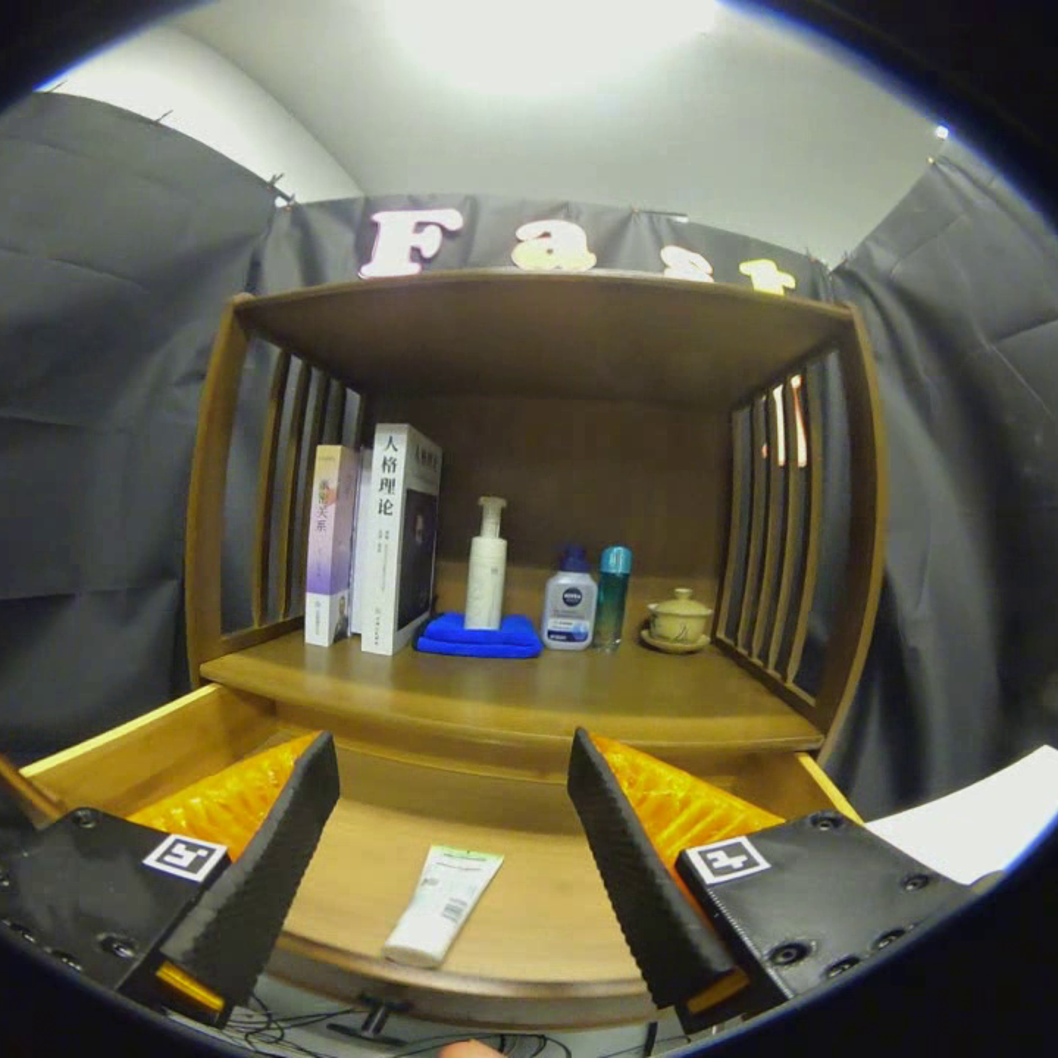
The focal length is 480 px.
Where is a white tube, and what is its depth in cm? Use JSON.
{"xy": [459, 872], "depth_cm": 27.6}
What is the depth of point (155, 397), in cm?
82.9
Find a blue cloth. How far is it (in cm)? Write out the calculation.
Position in the image: (459, 641)
Edge pixels: (421, 634), (537, 637)
Size in the image = √((537 − 421)² + (637 − 634)²) = 116 px
Actual size ≈ 12.7 cm
Distance = focal length × actual size ÷ size in the image = 480 × 12.7 ÷ 116 = 52.6 cm
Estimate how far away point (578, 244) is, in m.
1.373
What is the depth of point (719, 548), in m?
0.608
